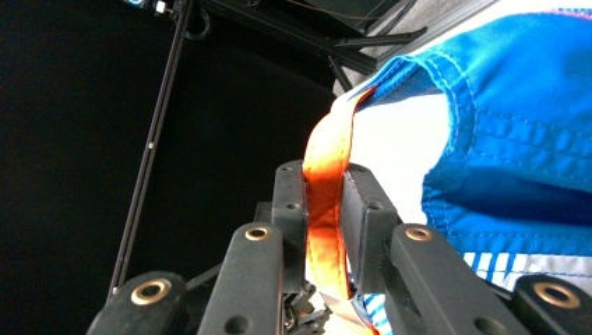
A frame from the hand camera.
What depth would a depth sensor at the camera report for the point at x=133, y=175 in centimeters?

109.4 centimeters

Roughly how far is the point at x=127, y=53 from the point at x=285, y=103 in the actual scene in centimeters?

66.6 centimeters

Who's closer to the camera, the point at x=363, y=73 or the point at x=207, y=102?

the point at x=207, y=102

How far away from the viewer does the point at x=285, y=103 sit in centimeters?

142.1 centimeters

